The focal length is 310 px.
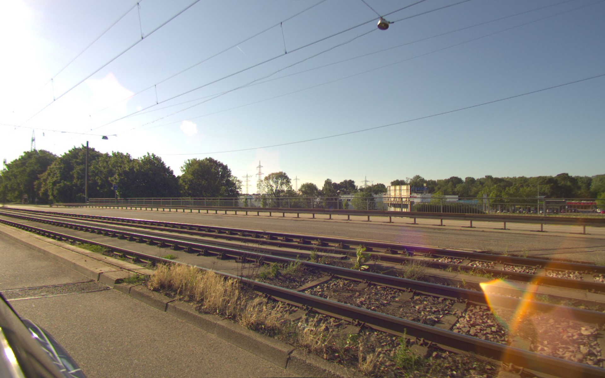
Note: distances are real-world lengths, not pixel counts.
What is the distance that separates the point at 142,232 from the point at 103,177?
174 ft

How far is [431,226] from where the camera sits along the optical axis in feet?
50.5

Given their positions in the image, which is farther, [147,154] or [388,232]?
[147,154]

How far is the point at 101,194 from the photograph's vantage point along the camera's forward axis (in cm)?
5938

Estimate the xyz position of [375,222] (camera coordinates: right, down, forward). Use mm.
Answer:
(4388, 1905, 17826)

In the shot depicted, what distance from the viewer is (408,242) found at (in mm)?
10039

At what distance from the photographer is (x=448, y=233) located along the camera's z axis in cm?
1263

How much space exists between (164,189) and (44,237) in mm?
48241

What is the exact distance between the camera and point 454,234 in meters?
12.2

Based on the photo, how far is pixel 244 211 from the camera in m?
24.5

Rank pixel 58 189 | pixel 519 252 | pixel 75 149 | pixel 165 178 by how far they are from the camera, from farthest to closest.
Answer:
pixel 75 149, pixel 58 189, pixel 165 178, pixel 519 252

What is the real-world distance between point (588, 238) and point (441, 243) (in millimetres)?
6483

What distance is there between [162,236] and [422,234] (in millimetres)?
9608

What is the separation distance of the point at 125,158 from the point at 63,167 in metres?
24.5

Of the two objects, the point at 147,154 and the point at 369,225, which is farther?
the point at 147,154

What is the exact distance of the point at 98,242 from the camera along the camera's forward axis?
996 centimetres

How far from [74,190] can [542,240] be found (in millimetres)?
74763

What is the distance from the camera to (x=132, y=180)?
51.7 meters

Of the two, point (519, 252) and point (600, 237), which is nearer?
point (519, 252)

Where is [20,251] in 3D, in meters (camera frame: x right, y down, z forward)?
(-7.03, 1.57, 7.99)

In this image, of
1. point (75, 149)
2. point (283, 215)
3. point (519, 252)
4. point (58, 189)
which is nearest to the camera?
point (519, 252)

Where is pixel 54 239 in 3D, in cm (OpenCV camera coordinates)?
(-783, 160, 1011)

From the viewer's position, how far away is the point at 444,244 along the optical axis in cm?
926
